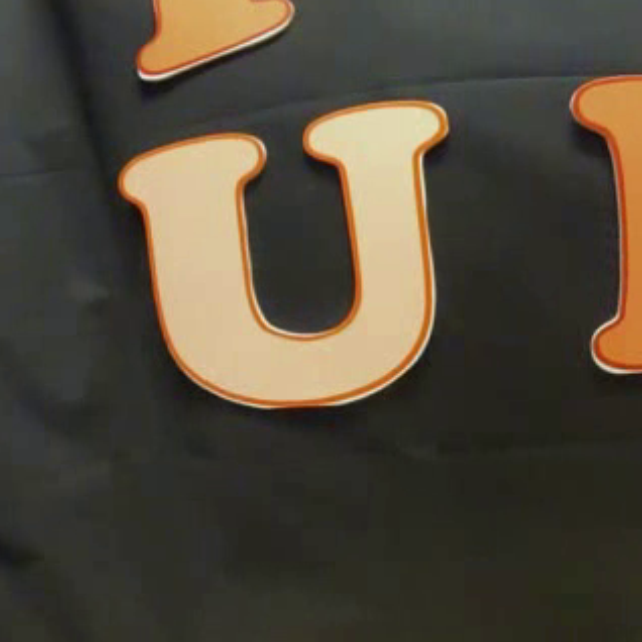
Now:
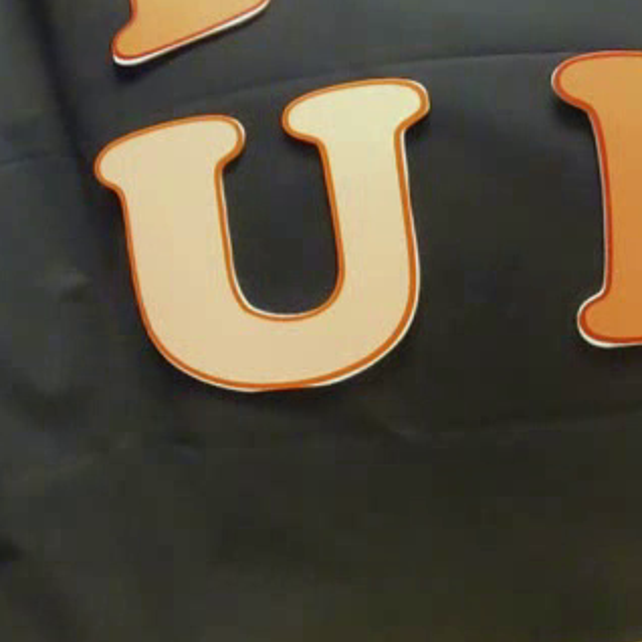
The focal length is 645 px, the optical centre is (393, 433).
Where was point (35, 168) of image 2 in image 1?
[60, 181]
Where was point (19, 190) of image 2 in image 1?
[44, 202]
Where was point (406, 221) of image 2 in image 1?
[423, 243]
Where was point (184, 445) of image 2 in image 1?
[200, 458]
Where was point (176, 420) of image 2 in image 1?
[193, 434]
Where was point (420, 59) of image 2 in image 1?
[441, 80]
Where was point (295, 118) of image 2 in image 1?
[316, 138]
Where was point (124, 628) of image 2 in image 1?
[136, 634]
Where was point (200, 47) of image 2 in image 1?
[224, 64]
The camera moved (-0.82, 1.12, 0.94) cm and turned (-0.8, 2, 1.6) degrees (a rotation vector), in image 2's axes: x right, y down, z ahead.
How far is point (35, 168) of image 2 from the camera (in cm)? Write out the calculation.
Match in image 1: (60, 181)
Lens distortion: too large to triangulate
Depth ≈ 54.4 cm
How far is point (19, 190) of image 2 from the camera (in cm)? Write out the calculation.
Match in image 1: (44, 202)
Lens distortion: too large to triangulate
Depth ≈ 53.7 cm
